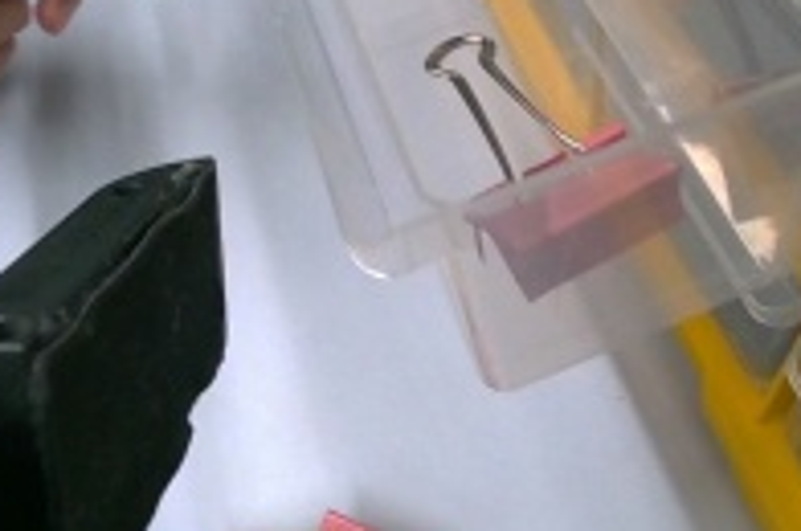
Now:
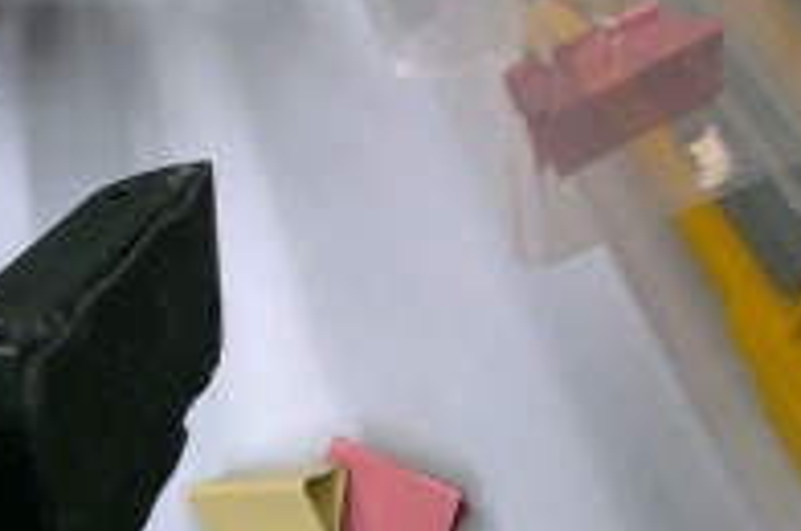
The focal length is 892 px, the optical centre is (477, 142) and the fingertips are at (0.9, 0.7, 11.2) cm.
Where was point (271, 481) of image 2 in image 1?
out of view
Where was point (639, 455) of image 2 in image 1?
[616, 527]
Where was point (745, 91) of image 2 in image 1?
[705, 224]
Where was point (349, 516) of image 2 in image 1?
out of view
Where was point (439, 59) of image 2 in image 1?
[396, 268]
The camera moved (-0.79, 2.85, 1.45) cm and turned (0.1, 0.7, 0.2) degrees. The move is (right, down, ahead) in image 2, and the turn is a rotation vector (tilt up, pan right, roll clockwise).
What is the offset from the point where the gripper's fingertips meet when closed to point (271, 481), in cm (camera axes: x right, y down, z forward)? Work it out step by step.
In image 1: out of view, so can't triangulate
Depth by eye: about 24.1 cm
Right of the camera = (x - centre x) * depth / focal length = (271 - 477) * 24.1 / 892 = -5.6 cm
Down from the camera = (y - centre y) * depth / focal length = (481 - 142) * 24.1 / 892 = 9.2 cm
Offset = (right, down, depth) - fingertips = (-5.6, 9.2, 24.1) - (0.9, 0.7, 11.2) = (-6.5, 8.5, 12.9) cm
Would closing now pinch that exact spot? no
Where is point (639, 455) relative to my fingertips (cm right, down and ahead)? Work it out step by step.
In image 1: (616, 527)
Lens distortion: small
Without the rotation = (616, 527) rotated by (-0.1, -0.7, -0.2) degrees = (606, 528)
Shift in y = 528 - 455 = 73 px
Pixels from centre = 528 - 142 = 386 px
Depth = (focal length * move down - pixels from centre * move ahead) / shift = (892 * 2.85 - 386 * 1.45) / 73 = (2542.2 - 559.7) / 73 = 1982.5 / 73 = 27.2 cm
Right of the camera = (x - centre x) * depth / focal length = (639 - 477) * 27.2 / 892 = 4.9 cm
Down from the camera = (y - centre y) * depth / focal length = (455 - 142) * 27.2 / 892 = 9.5 cm
Offset = (right, down, depth) - fingertips = (4.9, 9.5, 27.2) - (0.9, 0.7, 11.2) = (4.0, 8.8, 16.0) cm
Would closing now pinch that exact spot? no
